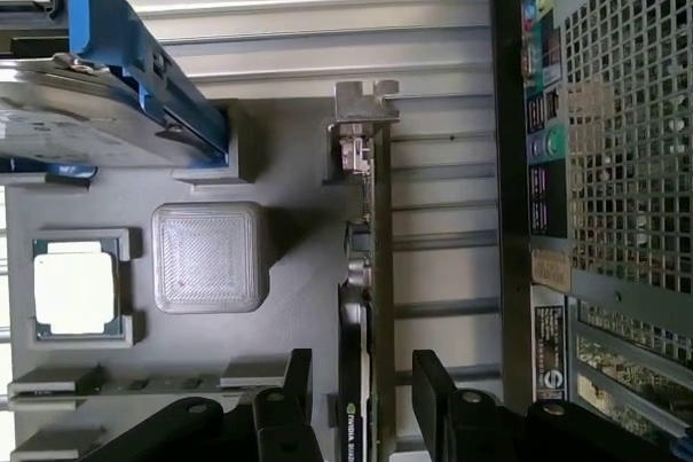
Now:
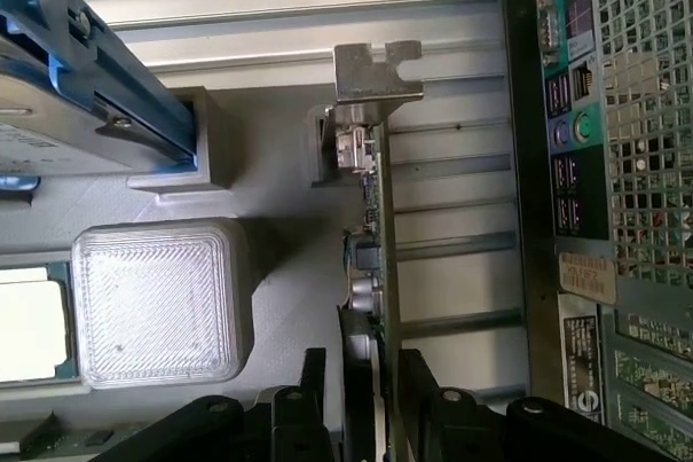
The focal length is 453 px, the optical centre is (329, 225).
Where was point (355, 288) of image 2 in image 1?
[351, 266]
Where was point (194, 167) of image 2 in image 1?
[225, 164]
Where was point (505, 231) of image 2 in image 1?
[488, 229]
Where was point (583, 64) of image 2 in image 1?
[554, 90]
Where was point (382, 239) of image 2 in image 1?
[372, 227]
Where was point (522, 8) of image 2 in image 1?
[509, 38]
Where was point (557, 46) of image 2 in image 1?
[535, 73]
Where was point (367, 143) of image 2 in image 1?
[364, 151]
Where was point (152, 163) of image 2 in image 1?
[191, 159]
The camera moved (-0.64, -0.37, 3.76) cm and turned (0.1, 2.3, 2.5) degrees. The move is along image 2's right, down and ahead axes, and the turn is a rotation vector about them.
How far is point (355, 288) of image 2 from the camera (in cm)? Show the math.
Match in image 1: (351, 266)
Lens distortion: small
Corrected for the turn = (351, 266) rotated by (-0.1, -2.3, -2.5) degrees = (335, 266)
Parallax in y = 266 - 288 = -22 px
Pixels from centre = 266 - 225 = 41 px
Depth = (focal length * move down - pixels from centre * move ahead) / parallax = (453 * (-0.37) - 41 * 3.76) / (-22) = (-167.61 - 154.16) / (-22) = -321.77 / (-22) = 14.6 cm
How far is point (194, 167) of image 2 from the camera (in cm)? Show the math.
Match in image 1: (225, 164)
Lens distortion: small
Corrected for the turn = (225, 164) rotated by (-0.1, -2.3, -2.5) degrees = (203, 169)
Parallax in x = 203 - 194 = 9 px, too small to triangulate
Depth: about 17.7 cm
